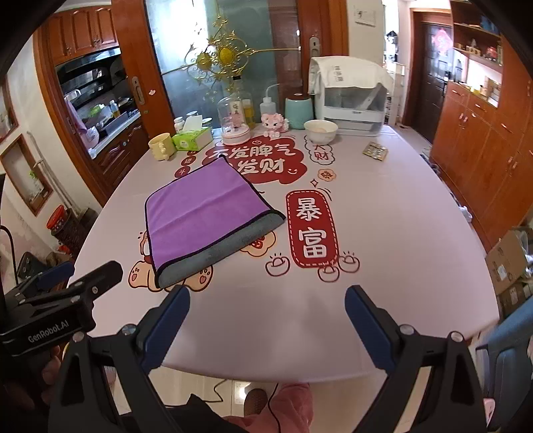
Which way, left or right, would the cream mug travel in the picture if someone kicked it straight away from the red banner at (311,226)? left
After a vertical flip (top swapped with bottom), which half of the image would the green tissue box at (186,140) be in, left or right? left
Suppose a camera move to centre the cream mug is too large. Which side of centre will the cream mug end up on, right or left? right
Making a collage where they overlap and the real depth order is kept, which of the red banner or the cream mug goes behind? the cream mug
